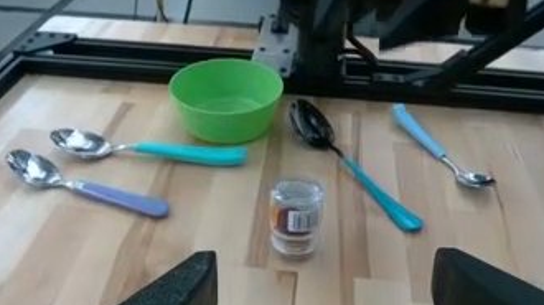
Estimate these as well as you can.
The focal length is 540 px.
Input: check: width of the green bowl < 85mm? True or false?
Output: False.
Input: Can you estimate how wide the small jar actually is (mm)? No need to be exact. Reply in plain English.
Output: The small jar: about 38mm.
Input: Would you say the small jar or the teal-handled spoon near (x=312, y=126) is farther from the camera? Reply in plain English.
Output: The teal-handled spoon is more distant.
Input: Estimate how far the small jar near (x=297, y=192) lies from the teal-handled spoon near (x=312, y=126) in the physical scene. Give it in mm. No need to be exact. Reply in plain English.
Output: Straight line: 161mm.
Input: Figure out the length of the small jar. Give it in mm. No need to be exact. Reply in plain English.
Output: Somewhere around 62mm.
